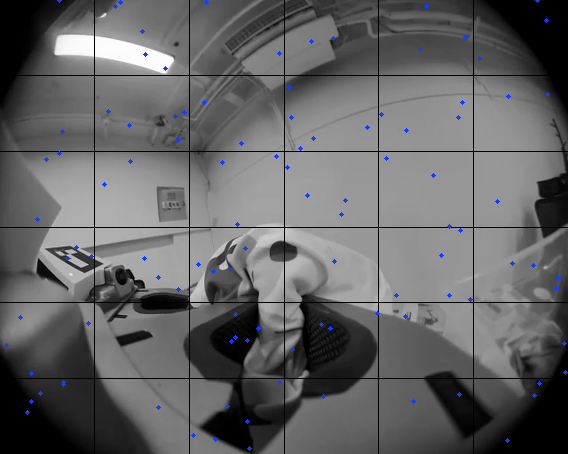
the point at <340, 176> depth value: 1.15 m
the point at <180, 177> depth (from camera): 1.85 m
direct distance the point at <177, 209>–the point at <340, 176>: 2.30 m
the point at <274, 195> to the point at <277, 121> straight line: 0.95 m
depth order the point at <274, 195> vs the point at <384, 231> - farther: the point at <274, 195>
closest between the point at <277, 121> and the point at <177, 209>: the point at <277, 121>
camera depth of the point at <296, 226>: 1.45 m
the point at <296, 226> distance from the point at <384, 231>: 0.86 m
